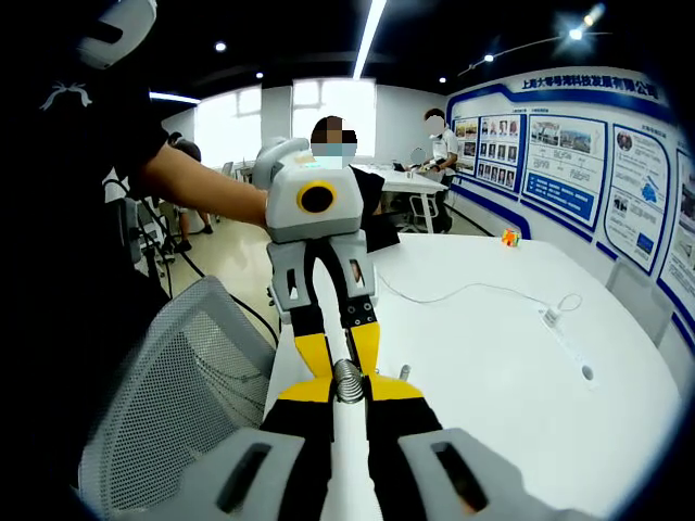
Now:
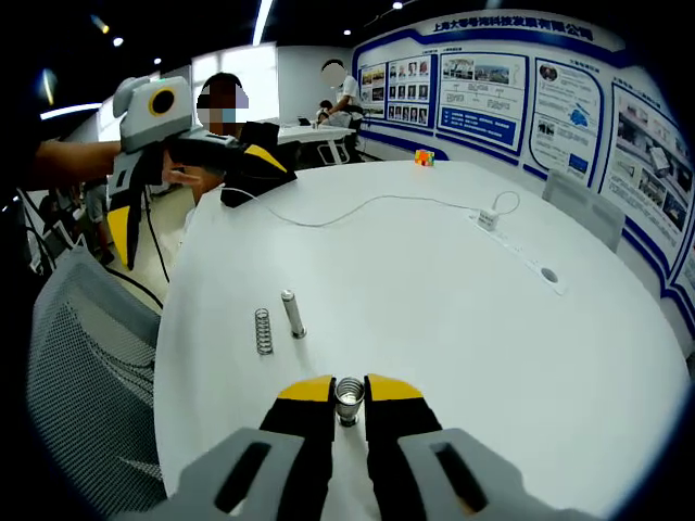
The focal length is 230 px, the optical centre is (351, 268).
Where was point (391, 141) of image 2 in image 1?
[478, 200]
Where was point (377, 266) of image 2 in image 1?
[462, 350]
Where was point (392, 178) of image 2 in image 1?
[482, 260]
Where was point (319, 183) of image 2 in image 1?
[421, 254]
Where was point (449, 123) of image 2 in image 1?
[533, 190]
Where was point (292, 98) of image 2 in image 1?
[387, 138]
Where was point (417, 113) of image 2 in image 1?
[505, 175]
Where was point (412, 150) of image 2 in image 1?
[496, 213]
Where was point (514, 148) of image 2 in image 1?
[590, 223]
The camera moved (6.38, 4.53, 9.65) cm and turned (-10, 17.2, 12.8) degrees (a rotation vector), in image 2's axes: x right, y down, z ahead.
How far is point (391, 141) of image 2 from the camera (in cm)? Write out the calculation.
Match in image 1: (478, 200)
Lens distortion: too large to triangulate
Estimated depth: about 324.3 cm
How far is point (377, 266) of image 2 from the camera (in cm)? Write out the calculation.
Match in image 1: (462, 350)
Lens distortion: too large to triangulate
Estimated depth: about 31.3 cm
